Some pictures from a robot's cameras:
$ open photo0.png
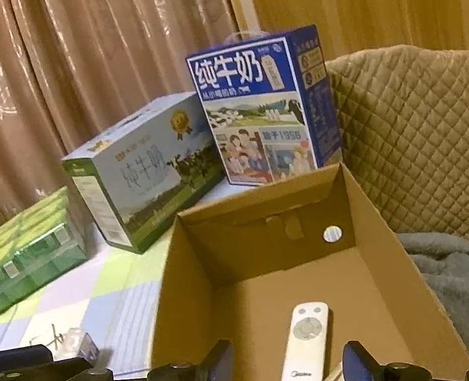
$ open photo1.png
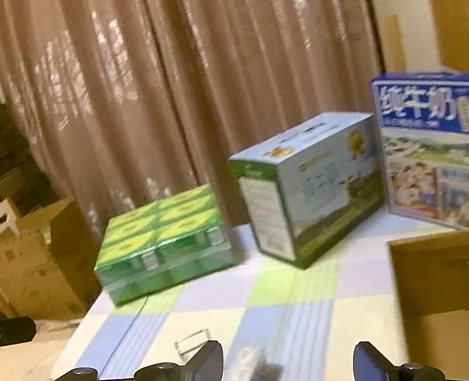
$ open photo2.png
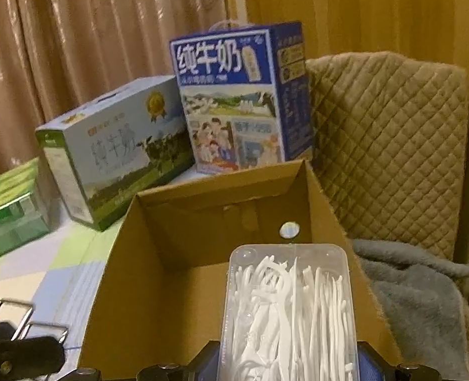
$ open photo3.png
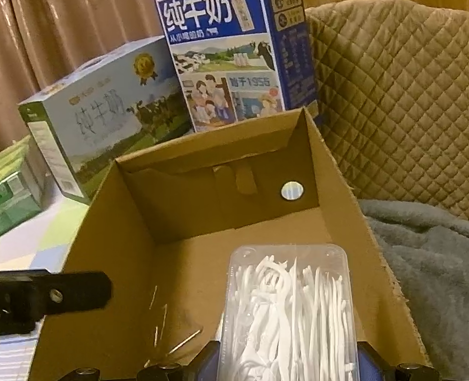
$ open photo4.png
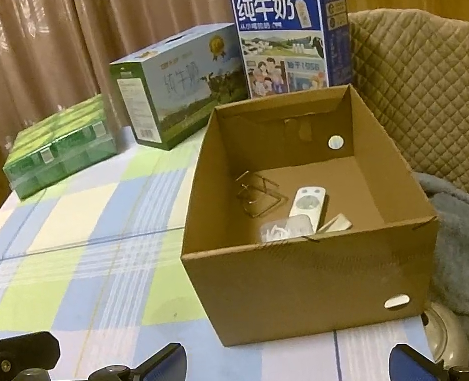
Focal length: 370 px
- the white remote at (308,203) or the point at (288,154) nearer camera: The white remote at (308,203).
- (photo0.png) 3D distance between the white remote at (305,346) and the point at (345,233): 179 millimetres.
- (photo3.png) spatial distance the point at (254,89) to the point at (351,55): 197 millimetres.
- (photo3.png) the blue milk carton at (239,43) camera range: 533 millimetres.
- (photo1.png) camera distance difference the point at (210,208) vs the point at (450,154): 202 millimetres.
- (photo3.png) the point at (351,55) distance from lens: 615 millimetres.
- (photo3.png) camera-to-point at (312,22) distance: 599 millimetres.
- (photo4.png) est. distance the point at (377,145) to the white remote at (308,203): 126 millimetres.
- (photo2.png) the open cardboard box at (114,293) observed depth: 328 millimetres.
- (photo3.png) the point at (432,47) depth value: 592 millimetres.
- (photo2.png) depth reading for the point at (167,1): 1348 millimetres.
